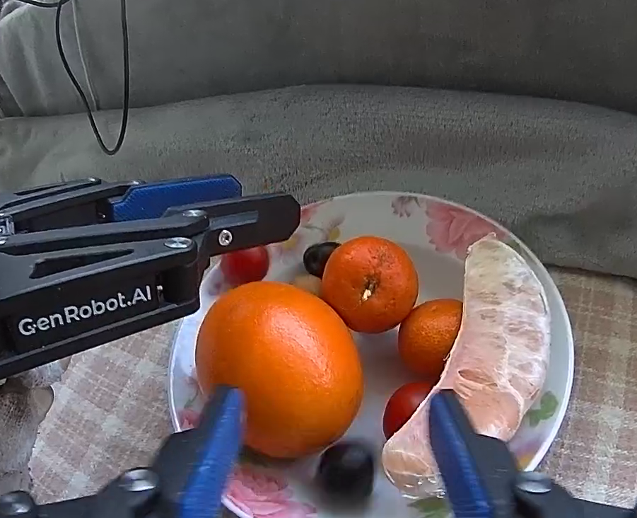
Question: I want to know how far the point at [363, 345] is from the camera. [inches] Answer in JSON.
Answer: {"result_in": 8.1}

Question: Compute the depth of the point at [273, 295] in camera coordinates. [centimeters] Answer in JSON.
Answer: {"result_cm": 16.6}

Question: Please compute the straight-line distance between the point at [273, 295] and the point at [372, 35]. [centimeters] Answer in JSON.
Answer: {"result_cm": 16.1}

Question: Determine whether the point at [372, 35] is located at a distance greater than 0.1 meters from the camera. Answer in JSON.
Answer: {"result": true}

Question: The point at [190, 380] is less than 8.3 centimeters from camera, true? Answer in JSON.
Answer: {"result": false}

